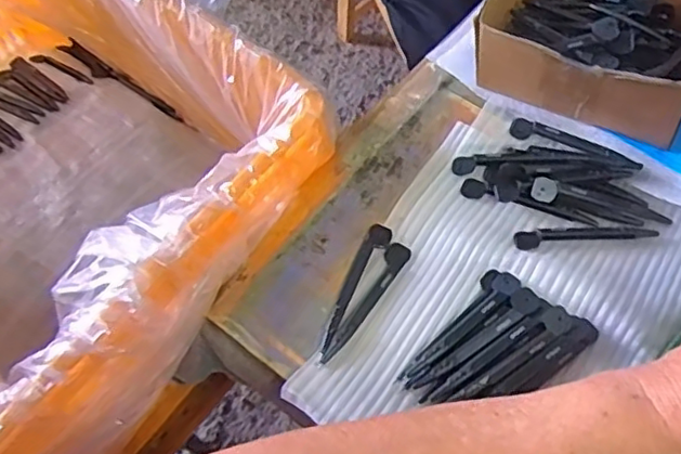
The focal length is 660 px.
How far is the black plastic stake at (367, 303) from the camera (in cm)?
44.7
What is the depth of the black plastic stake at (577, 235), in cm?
46.9
